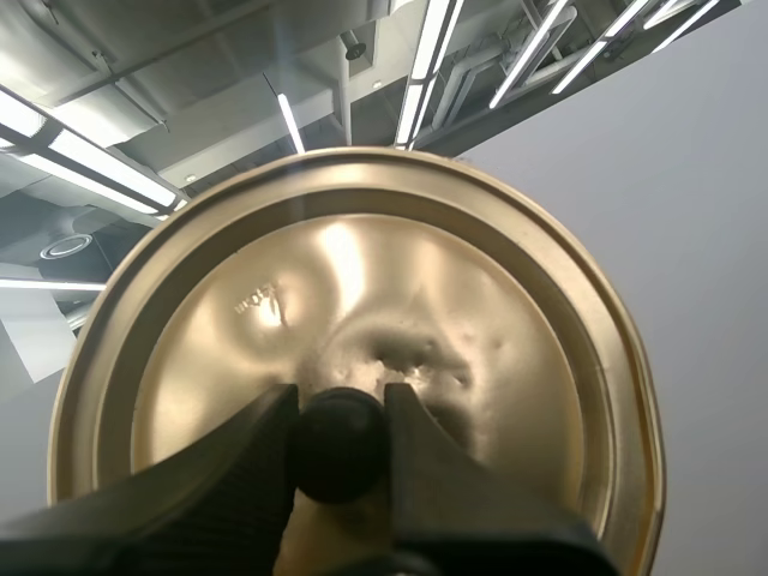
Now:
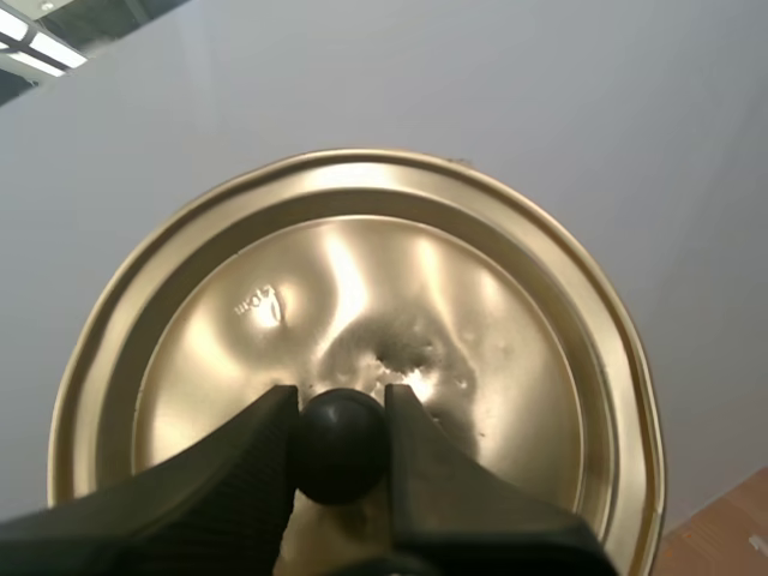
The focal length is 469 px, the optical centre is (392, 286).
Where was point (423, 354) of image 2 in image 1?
moved
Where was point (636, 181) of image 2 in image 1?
[749, 374]
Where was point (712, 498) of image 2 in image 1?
out of view
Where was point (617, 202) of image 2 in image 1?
[730, 394]
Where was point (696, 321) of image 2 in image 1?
out of view
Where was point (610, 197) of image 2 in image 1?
[721, 389]
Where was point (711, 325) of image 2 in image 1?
out of view
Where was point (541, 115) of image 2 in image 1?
[641, 311]
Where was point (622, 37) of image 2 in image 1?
[714, 241]
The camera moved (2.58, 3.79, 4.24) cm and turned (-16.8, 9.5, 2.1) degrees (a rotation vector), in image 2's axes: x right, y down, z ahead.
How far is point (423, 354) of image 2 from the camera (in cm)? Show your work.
In image 1: it moved, so can't triangulate
Depth by eye ≈ 14.4 cm
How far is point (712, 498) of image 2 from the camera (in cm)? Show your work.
In image 1: out of view, so can't triangulate
Depth by eye ≈ 61.8 cm
